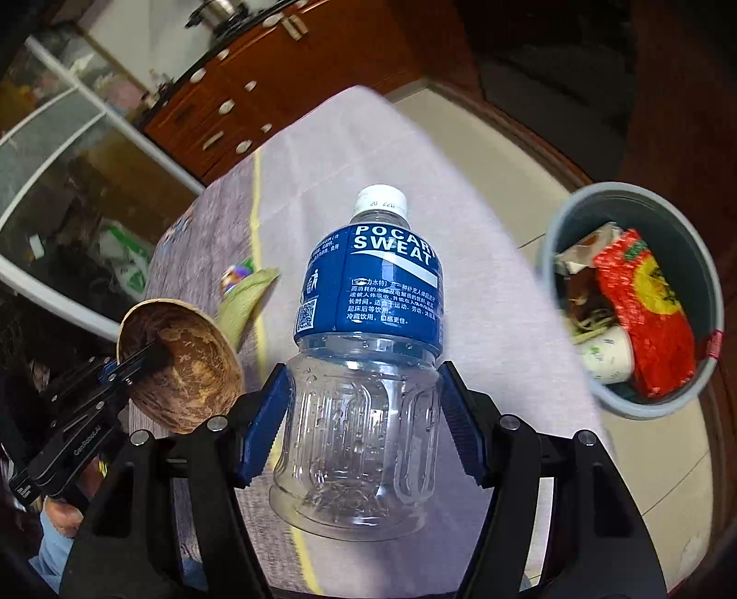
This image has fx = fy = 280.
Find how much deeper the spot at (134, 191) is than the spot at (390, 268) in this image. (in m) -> 0.889
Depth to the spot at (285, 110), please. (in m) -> 1.046
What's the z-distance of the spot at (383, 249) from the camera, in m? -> 0.096
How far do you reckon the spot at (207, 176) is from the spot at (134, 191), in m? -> 0.406
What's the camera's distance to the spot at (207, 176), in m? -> 1.166
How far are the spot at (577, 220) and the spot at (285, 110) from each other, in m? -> 1.269
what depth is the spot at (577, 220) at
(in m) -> 0.218
